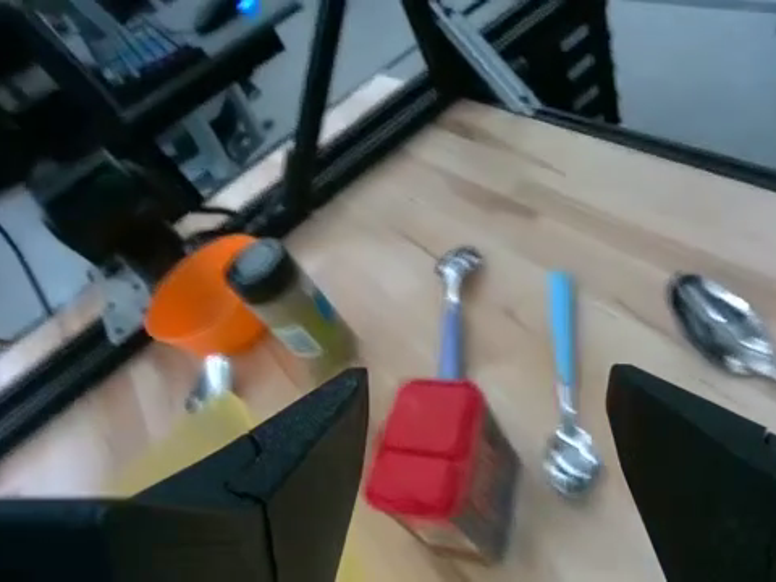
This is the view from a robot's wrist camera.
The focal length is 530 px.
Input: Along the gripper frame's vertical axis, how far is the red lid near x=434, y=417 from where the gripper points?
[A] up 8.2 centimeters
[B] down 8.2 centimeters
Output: [B]
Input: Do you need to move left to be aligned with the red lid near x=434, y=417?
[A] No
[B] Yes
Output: [B]
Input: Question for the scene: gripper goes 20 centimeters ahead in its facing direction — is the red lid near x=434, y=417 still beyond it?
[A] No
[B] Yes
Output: [A]
